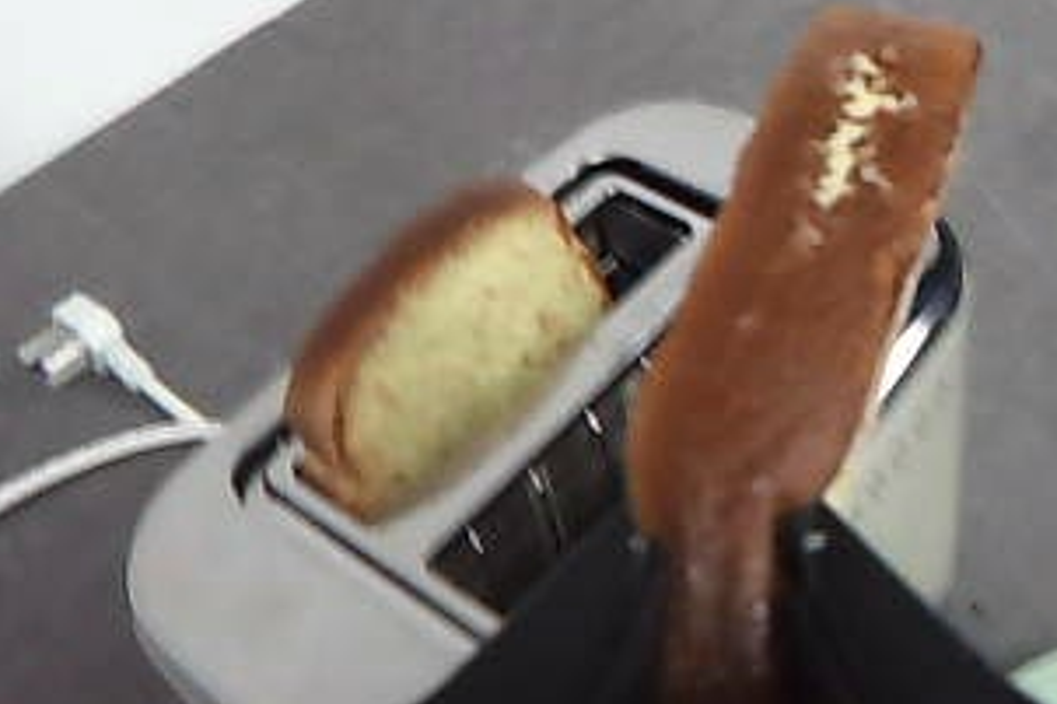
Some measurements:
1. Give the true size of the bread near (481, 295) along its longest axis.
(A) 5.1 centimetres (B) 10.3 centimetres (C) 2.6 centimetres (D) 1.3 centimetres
B
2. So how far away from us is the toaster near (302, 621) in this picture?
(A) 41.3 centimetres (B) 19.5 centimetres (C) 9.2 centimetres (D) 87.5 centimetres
A
